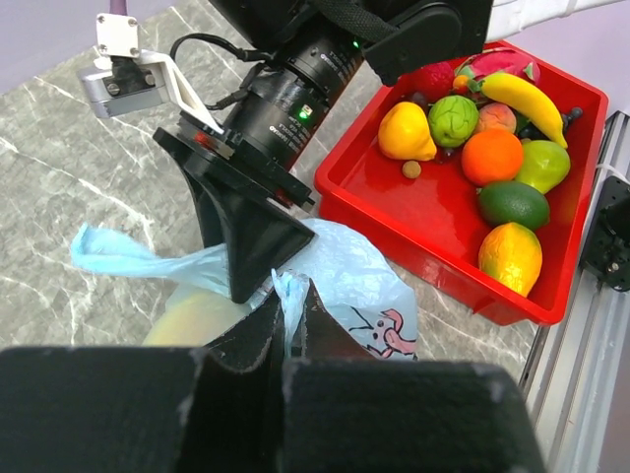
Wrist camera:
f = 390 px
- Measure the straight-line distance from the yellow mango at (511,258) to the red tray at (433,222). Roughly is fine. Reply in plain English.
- roughly 11 cm
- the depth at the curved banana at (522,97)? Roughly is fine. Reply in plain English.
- Close to 53 cm.
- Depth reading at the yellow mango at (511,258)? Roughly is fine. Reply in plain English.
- 42 cm.
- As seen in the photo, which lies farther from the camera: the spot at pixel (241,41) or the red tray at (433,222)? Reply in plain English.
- The spot at pixel (241,41), by depth.
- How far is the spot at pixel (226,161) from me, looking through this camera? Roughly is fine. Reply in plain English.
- It's roughly 23 cm from the lens.
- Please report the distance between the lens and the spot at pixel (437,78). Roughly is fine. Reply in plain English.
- The spot at pixel (437,78) sits about 54 cm away.
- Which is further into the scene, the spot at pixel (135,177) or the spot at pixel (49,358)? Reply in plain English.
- That would be the spot at pixel (135,177).
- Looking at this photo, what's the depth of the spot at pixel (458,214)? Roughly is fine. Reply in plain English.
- Roughly 51 cm from the viewpoint.
